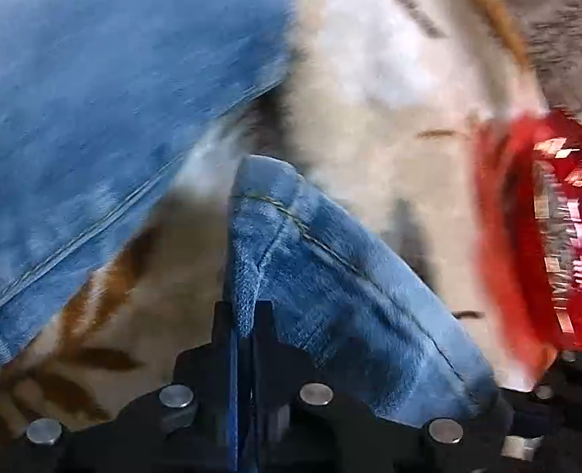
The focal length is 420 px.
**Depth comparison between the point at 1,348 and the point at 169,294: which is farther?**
The point at 169,294.

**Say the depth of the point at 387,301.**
123 mm.

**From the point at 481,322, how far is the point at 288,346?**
173 mm.

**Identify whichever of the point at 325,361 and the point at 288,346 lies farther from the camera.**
The point at 325,361.

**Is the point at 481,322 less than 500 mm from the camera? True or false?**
True.

